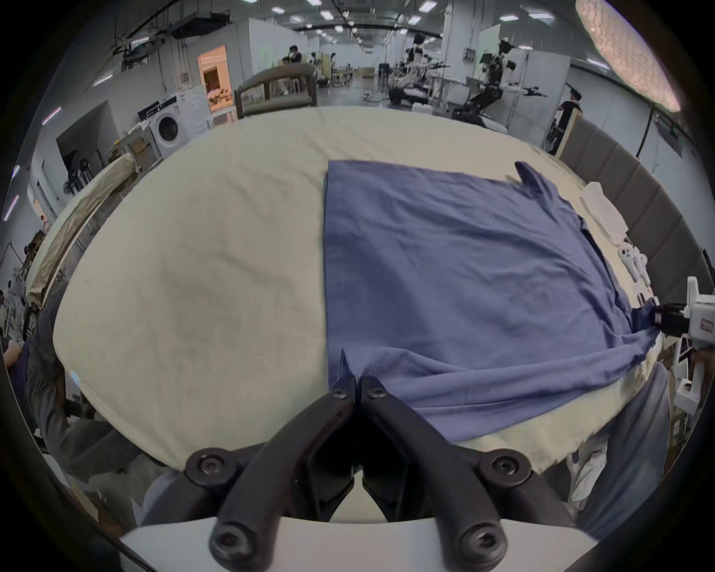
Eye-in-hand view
Where along the depth axis is the point at column 404, row 105, counting from the camera, in cm? Roughly is fine.
Answer: 272 centimeters
The point at column 351, row 213: how much farther than the point at column 509, row 364, in cm? Roughly is fine.
Answer: 10 centimeters
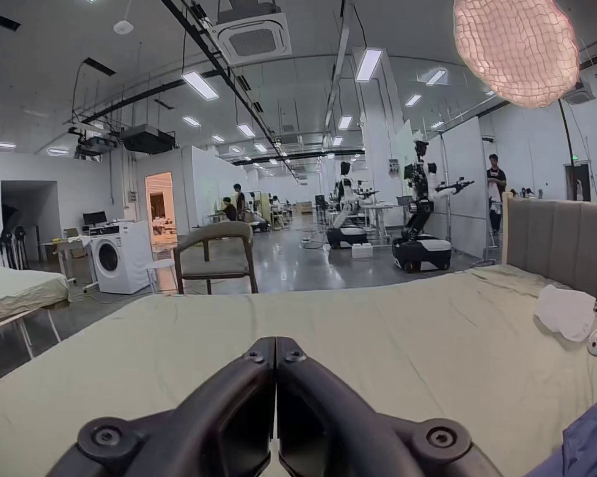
Where along the depth axis is the point at column 80, row 263, counting from the camera, in cm? Roughly is fine.
Answer: 419 centimeters
The point at column 138, row 226: how much farther than the point at column 122, row 333, in cm? Roughly is fine.
Answer: 186 centimeters
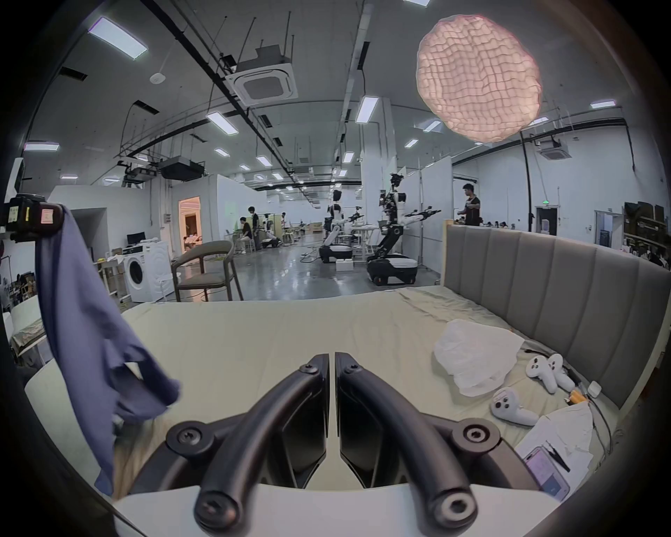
Where along the depth axis is the point at column 311, row 280, counting from the camera, in cm? Roughly is fine.
Answer: 306 centimeters
The point at column 467, row 159: how much farther than the point at column 362, row 130, in cm? Roughly is fine.
Answer: 86 centimeters
